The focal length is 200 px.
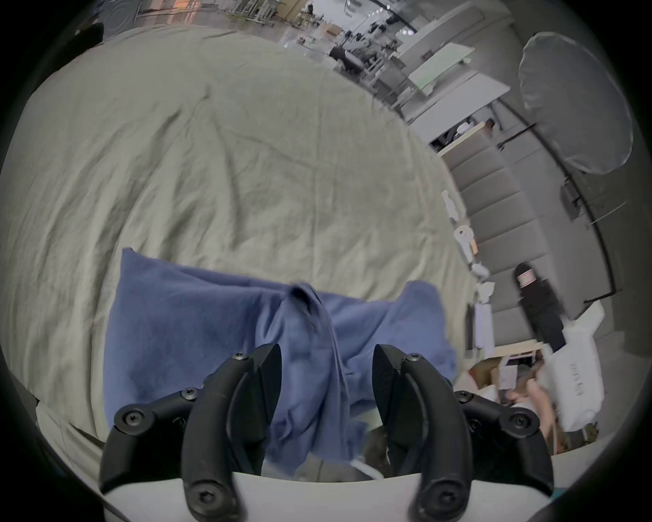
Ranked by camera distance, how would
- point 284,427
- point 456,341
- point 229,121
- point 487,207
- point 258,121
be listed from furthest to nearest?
point 487,207
point 456,341
point 258,121
point 229,121
point 284,427

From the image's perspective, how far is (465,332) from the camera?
1.407 ft

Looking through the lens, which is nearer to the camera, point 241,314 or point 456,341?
point 241,314

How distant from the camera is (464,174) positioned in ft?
2.727

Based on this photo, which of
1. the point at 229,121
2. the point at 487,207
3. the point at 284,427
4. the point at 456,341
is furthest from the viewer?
the point at 487,207

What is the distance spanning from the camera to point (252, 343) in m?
0.169

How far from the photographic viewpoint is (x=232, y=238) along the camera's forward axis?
0.572 ft

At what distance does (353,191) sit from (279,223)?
6.05 inches

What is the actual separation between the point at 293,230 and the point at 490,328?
85.5 cm

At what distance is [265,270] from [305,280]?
0.152 feet

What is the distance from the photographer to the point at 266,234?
196mm

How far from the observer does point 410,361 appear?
0.077m

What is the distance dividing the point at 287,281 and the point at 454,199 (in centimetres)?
90.2

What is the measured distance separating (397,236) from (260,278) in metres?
0.260

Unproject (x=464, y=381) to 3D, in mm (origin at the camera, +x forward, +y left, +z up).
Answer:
(361, -356, -313)

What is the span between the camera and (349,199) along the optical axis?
11.62 inches

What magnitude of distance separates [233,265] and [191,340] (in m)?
0.078

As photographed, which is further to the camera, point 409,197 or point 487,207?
point 487,207

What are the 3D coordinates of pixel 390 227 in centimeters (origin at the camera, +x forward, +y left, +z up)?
(33.8, -11.6, 6.0)

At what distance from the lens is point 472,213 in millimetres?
780

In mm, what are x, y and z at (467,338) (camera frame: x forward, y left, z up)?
(422, -388, -215)

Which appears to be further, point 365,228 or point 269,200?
point 365,228

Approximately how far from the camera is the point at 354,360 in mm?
207
